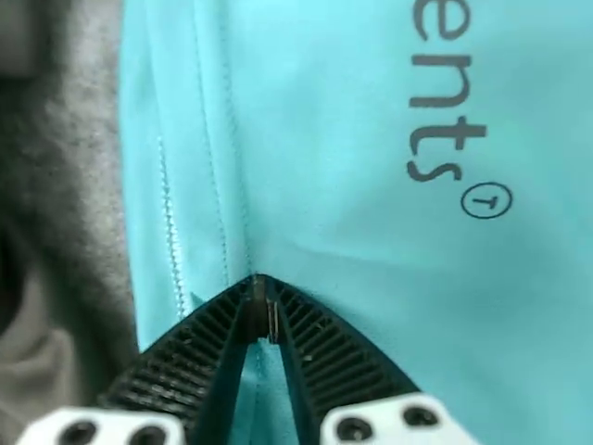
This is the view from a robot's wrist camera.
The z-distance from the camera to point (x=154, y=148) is 4 inches.
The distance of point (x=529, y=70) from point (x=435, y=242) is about 2 inches.
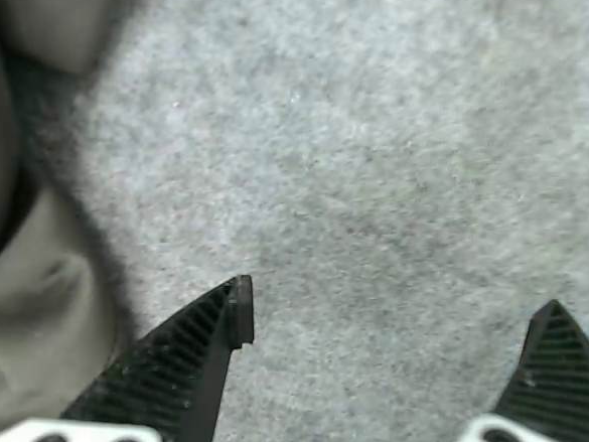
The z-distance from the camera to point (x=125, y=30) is 4 inches.
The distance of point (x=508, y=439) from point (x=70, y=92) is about 5 inches.
